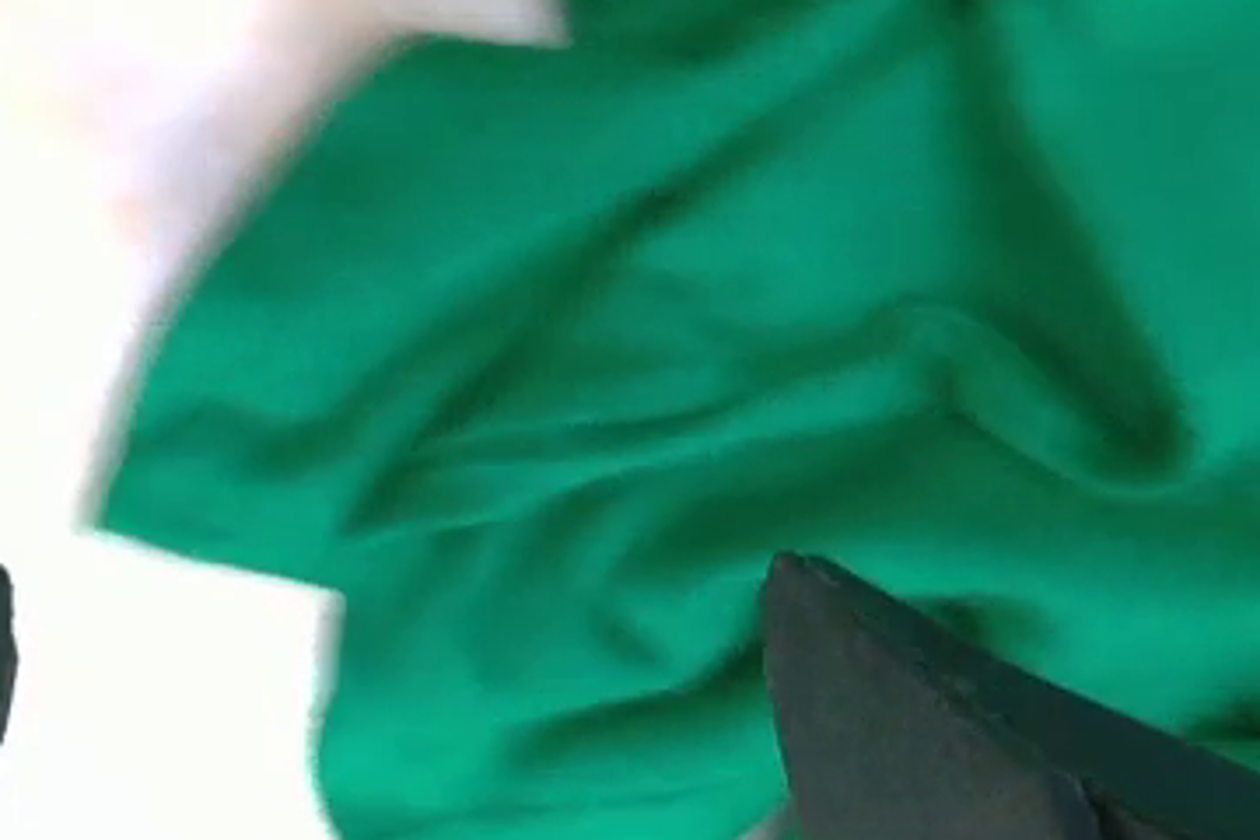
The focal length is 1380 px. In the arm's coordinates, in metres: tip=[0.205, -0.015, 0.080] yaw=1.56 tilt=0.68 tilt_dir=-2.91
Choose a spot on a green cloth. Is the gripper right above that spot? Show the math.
Green cloth: pixel (1016, 204)
Where the gripper would land: (471, 453)
Error right in the image ~ 0.071 m
Error up in the image ~ 0.039 m
Image right, in the arm's axes = (cos(yaw), sin(yaw)) = (cos(1.56), sin(1.56)) = (0.011, 1.000)
Image up, in the arm's axes = (-sin(yaw), cos(yaw)) = (-1.000, 0.011)
Move = error right * image right + error up * image up = 0.071 * (0.011, 1.000) + 0.039 * (-1.000, 0.011) = (-0.038, 0.071) m
Goal = tip + move = (0.205, -0.015) + (-0.038, 0.071) = (0.167, 0.056) m
Distance to move = sqrt((-0.038)**2 + 0.071**2) = 0.081 m
Lined up (within 0.02 m)? 0.081 >= 0.02, so no
